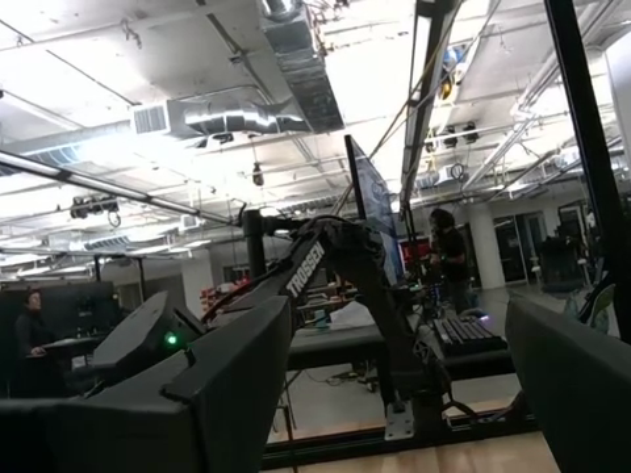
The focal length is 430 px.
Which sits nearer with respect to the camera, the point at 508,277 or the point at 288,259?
the point at 288,259

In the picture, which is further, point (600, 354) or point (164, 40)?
point (164, 40)

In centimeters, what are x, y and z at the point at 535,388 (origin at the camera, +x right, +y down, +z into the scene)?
(4.7, 3.3, 8.6)

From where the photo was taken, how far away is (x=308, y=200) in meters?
5.73

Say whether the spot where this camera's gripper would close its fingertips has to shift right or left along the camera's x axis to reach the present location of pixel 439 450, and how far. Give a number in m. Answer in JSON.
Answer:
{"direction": "right", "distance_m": 0.185}

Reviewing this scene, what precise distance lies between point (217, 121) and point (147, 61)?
68.6 centimetres

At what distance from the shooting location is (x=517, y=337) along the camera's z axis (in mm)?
95

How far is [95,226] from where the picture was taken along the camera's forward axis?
223.34 inches

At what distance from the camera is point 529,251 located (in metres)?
5.00

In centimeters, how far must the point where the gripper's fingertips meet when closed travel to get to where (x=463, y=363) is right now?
103.3

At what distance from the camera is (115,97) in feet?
12.23

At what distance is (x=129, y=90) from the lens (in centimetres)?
364.2

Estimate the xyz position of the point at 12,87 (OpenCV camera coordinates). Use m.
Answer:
(-2.274, -1.127, 3.463)

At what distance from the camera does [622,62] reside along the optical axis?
330.7 cm

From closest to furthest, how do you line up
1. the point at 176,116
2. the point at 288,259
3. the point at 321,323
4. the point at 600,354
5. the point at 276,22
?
the point at 600,354 < the point at 288,259 < the point at 321,323 < the point at 276,22 < the point at 176,116

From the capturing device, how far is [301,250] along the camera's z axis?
495 millimetres

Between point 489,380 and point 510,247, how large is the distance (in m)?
4.54

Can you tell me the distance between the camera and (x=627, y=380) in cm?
6.0

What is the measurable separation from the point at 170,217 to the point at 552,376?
5889mm

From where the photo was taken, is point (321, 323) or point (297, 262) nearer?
point (297, 262)

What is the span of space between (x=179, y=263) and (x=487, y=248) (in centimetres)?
386.2

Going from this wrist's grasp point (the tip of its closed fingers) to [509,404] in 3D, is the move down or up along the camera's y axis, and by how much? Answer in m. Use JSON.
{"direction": "down", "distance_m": 0.307}

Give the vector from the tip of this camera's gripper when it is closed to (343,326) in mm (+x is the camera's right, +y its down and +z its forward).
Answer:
(70, 264, 1235)

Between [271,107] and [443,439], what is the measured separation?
139.46 inches

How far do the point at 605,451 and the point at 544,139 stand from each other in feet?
18.84

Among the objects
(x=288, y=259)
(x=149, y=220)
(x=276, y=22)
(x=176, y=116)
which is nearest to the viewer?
(x=288, y=259)

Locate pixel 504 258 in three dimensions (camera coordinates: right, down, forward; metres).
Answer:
(2.339, 0.268, 5.053)
